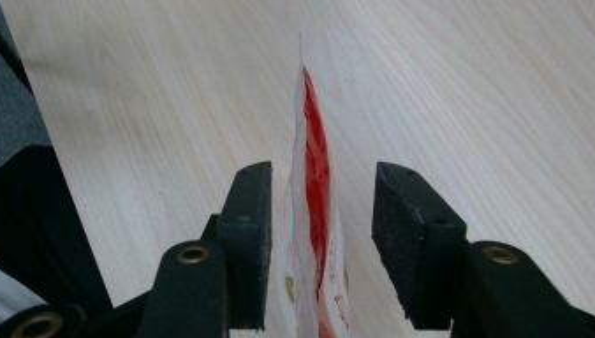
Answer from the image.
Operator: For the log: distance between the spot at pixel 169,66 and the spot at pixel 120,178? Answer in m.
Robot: 0.11m.
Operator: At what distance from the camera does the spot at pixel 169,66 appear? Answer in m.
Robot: 0.34m.
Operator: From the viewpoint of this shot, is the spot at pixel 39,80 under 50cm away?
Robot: Yep.
